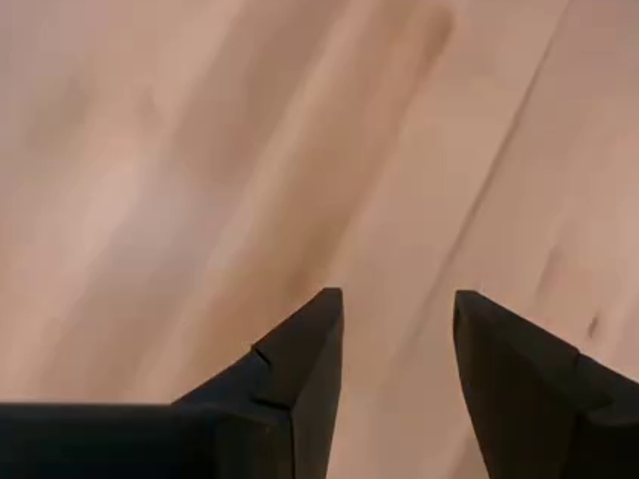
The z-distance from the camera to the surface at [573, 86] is 21.7cm.
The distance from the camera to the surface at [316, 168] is 20.7cm.
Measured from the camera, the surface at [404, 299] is 20.9cm away.
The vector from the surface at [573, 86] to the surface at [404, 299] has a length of 12.7cm.
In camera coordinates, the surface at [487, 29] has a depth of 21.4cm.
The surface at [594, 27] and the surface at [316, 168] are 14.8cm apart.
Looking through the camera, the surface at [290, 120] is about 20.6cm away.
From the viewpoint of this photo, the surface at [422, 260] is 21.0cm away.
